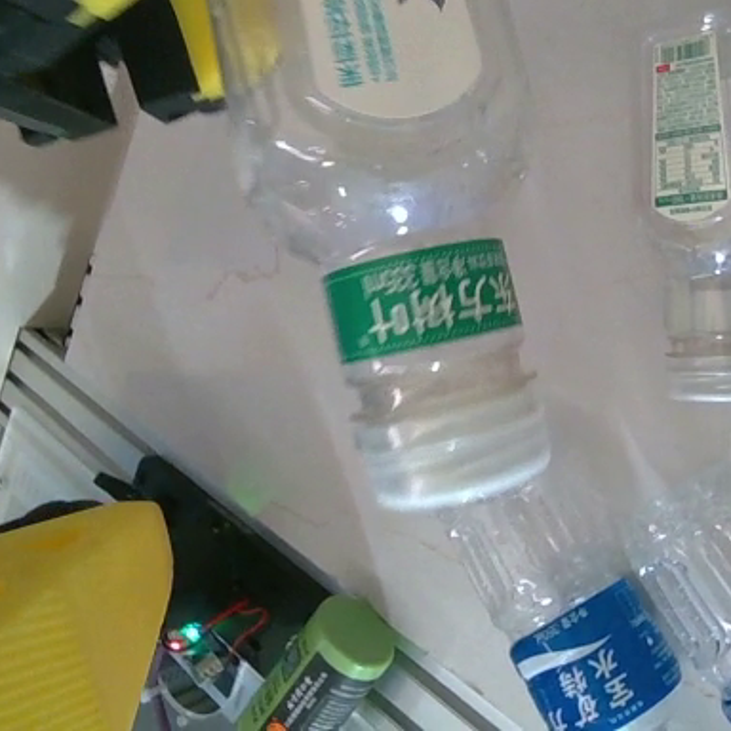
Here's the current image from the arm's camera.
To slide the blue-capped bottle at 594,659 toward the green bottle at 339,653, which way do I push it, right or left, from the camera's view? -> left
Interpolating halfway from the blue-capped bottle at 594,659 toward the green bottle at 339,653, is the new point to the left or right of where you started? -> left
